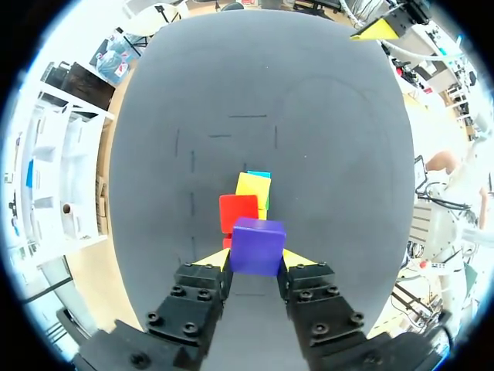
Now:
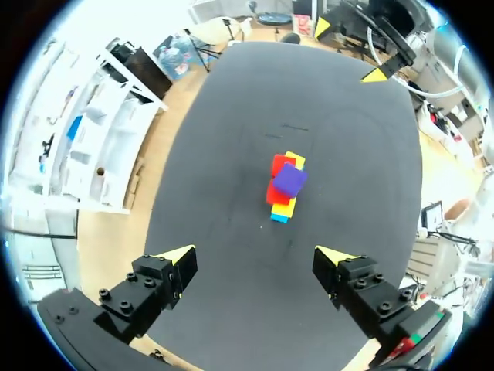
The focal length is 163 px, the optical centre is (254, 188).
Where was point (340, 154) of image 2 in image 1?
[313, 140]
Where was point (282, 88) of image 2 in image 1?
[223, 66]
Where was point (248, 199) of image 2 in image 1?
[210, 223]
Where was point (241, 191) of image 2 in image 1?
[198, 216]
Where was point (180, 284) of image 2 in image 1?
on the gripper
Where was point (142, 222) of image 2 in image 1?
hidden
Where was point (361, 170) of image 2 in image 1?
[343, 155]
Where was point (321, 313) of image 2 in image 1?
hidden
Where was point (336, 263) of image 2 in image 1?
on the gripper
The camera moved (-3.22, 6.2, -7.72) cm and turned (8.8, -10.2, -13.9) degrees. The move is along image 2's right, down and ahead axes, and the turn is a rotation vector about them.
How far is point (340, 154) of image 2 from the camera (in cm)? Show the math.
Match in image 1: (313, 140)
Lens distortion: too large to triangulate
Estimated depth ≈ 31.2 cm
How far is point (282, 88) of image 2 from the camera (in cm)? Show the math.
Match in image 1: (223, 66)
Lens distortion: too large to triangulate
Estimated depth ≈ 36.3 cm
